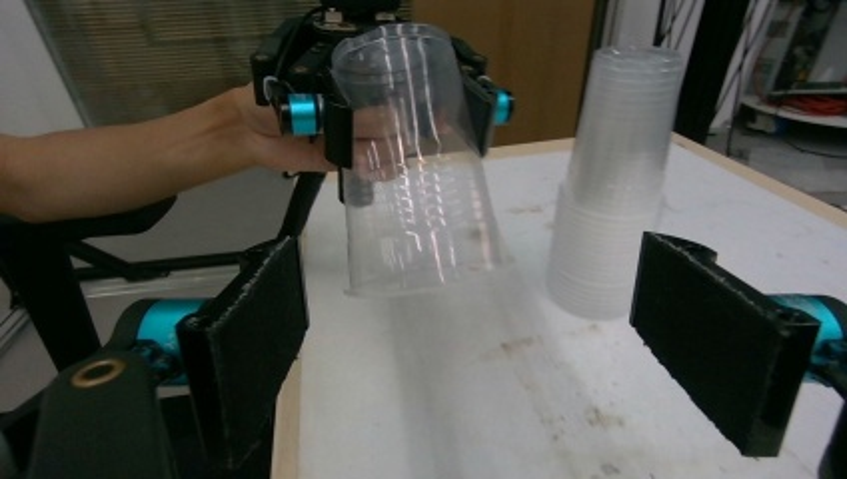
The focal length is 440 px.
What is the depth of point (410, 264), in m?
0.15
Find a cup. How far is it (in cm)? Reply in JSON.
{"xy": [424, 242], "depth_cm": 14.8}
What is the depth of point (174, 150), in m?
0.34
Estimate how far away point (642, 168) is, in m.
0.26
